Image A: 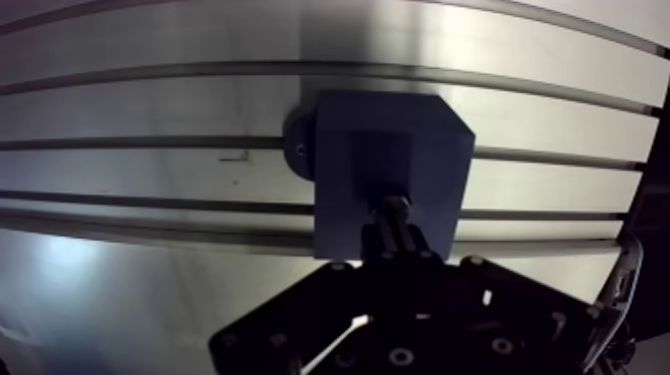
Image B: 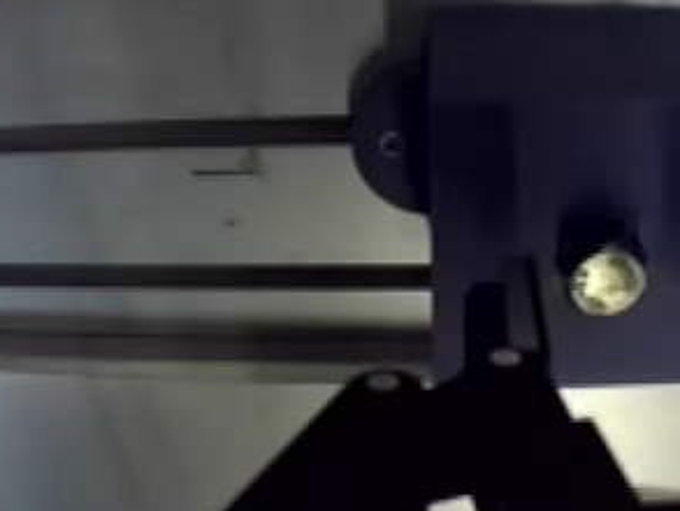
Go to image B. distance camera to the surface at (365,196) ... 26.4 centimeters
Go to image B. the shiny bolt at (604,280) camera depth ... 17.5 centimeters
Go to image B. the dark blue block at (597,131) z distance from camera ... 16.9 centimeters
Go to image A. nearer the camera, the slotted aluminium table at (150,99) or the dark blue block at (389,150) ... the dark blue block
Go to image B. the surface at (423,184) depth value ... 24.5 centimeters
